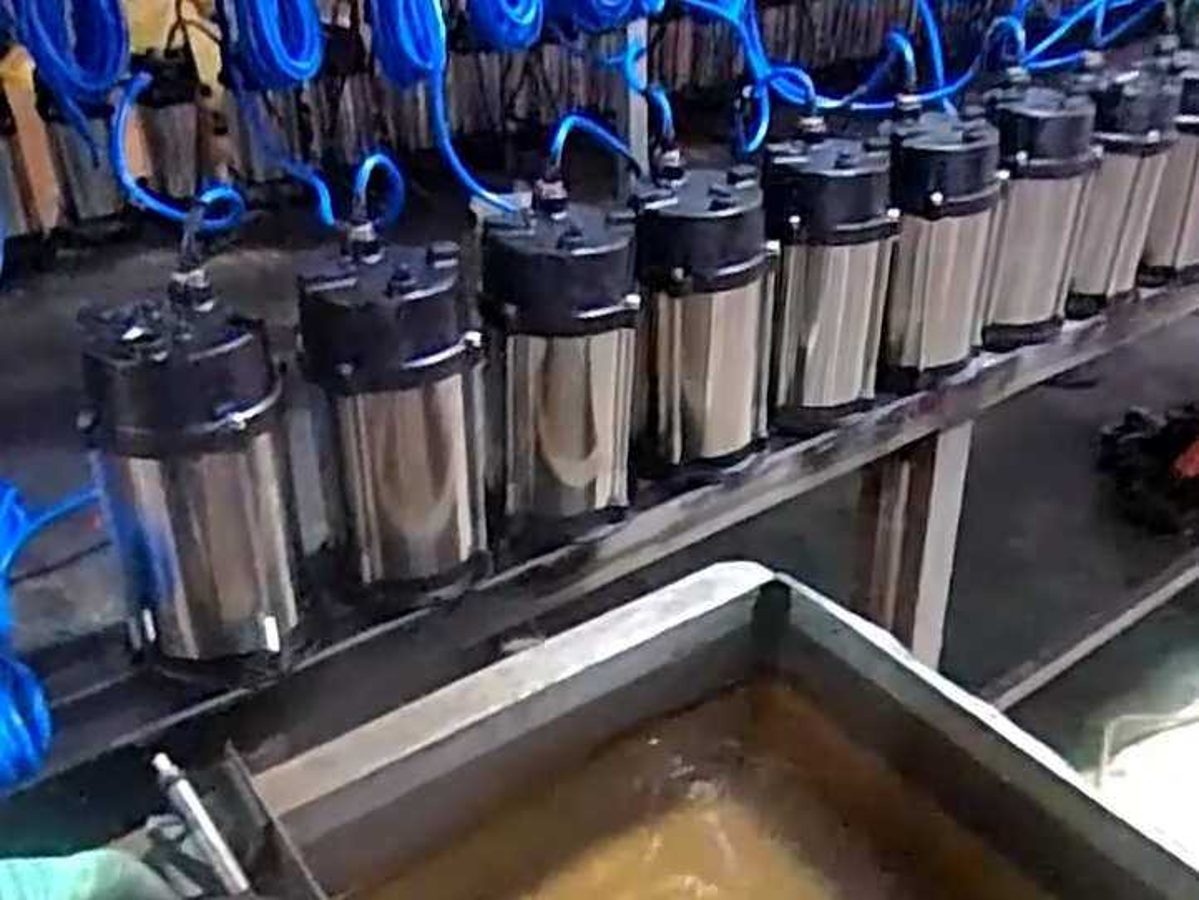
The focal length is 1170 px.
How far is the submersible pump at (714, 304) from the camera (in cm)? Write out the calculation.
Endpoints: (704, 167), (710, 470)
True size ≈ 26.4 cm
Size in pixels = √((710 - 704)² + (470 - 167)²) = 303 px
Depth = focal length · true size / size in pixels = 1170 · 26.4 / 303 = 101.9 cm
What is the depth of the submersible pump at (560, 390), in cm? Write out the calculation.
Endpoints: (560, 180), (560, 543)
True size ≈ 29.7 cm
Size in pixels = 543 - 180 = 363 px
Depth = focal length · true size / size in pixels = 1170 · 29.7 / 363 = 95.7 cm
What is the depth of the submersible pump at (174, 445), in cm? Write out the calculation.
Endpoints: (177, 270), (214, 675)
True size ≈ 27.9 cm
Size in pixels = √((214 - 177)² + (675 - 270)²) = 407 px
Depth = focal length · true size / size in pixels = 1170 · 27.9 / 407 = 80.2 cm
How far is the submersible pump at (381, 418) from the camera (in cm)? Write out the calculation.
Endpoints: (369, 225), (430, 602)
True size ≈ 28.9 cm
Size in pixels = √((430 - 369)² + (602 - 225)²) = 382 px
Depth = focal length · true size / size in pixels = 1170 · 28.9 / 382 = 88.5 cm
